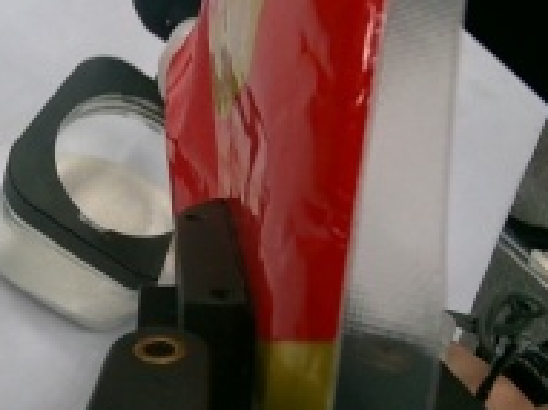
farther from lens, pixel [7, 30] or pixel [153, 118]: Pixel [7, 30]
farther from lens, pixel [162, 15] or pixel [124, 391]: Pixel [162, 15]
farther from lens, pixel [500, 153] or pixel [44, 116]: Pixel [500, 153]
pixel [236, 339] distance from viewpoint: 85 mm
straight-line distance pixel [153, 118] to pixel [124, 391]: 188 mm
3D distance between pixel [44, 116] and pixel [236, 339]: 152 mm
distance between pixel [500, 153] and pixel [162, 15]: 302 mm
